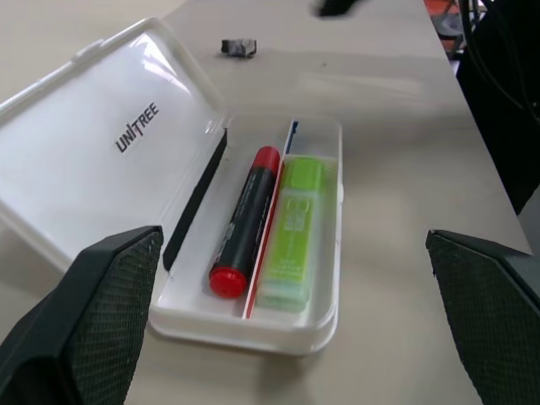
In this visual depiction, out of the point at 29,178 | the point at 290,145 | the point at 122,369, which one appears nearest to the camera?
the point at 122,369

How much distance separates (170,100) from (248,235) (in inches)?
4.22

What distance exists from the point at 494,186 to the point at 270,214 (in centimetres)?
14.6

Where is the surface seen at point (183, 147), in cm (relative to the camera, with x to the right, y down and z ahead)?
(-5.1, -3.3, 23.8)

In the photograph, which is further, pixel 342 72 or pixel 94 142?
pixel 342 72

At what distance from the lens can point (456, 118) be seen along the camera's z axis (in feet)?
1.051

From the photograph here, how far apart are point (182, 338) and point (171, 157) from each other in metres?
0.104

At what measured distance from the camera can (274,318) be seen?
0.166m

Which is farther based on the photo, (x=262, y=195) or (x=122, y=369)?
(x=262, y=195)

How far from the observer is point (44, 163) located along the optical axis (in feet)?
0.500

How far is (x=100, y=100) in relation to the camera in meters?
0.191

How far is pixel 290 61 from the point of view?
1.366 ft

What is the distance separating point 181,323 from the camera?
15.3 cm

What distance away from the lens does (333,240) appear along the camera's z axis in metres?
0.191

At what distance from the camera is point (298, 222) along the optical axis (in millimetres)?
198

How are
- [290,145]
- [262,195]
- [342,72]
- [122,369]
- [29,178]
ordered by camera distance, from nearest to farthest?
[122,369]
[29,178]
[262,195]
[290,145]
[342,72]

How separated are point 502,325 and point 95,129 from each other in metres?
0.175

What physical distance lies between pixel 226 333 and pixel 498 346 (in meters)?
0.102

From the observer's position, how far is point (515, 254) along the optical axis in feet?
0.247

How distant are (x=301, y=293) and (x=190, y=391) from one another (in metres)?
0.058

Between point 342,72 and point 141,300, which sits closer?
point 141,300

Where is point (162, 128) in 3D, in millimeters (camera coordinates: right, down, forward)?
(-61, -42, 226)

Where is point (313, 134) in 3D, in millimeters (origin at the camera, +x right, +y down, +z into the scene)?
(32, -49, 289)
